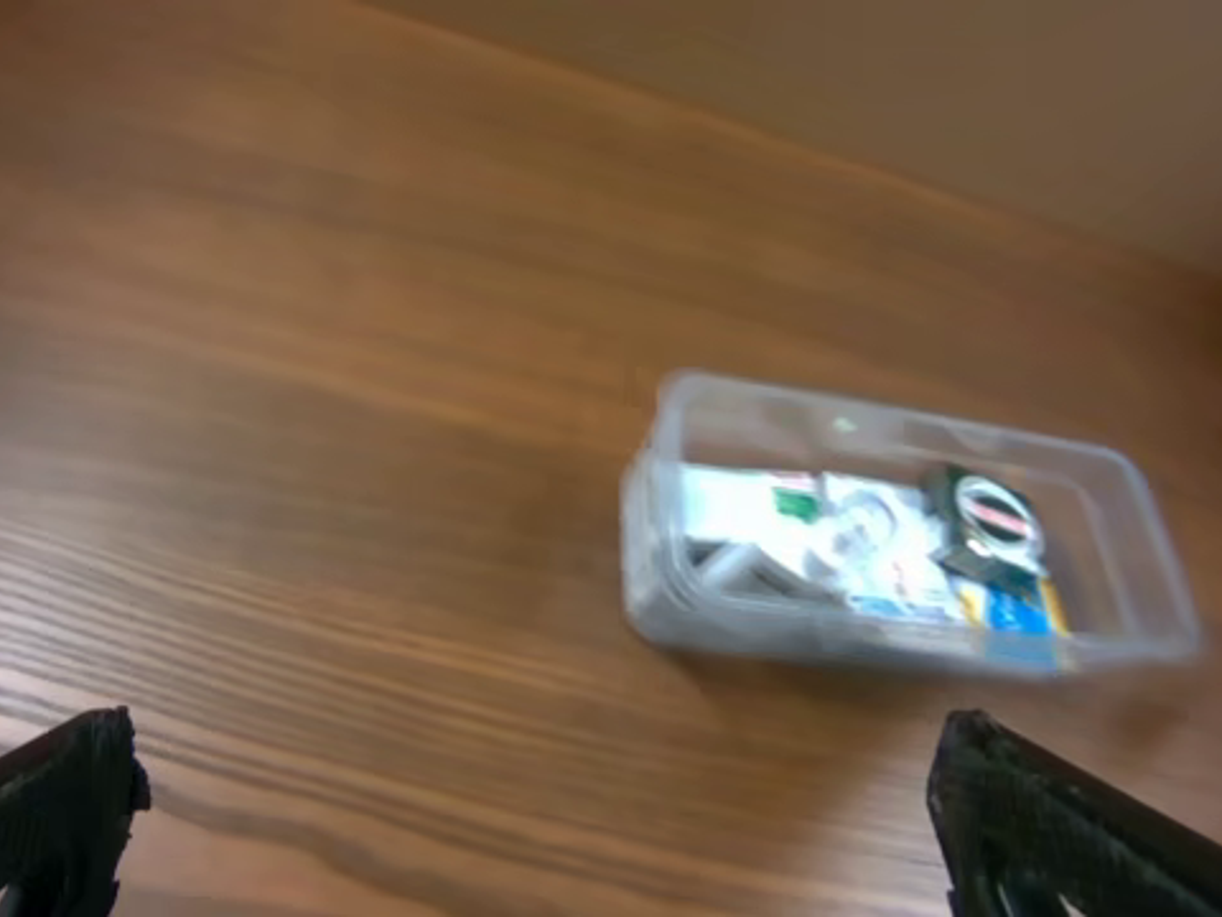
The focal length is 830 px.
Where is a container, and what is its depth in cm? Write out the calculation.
Location: (731, 421)
Endpoints: (900, 664), (928, 413)
Size in pixels = √((928 - 900)² + (664 - 413)²) = 253 px
True size ≈ 14.6 cm
Distance from the camera = focal length × true size / size in pixels = 830 × 14.6 / 253 = 47.9 cm
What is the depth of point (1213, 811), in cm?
51.4
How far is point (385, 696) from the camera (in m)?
0.422
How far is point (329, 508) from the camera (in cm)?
46.4
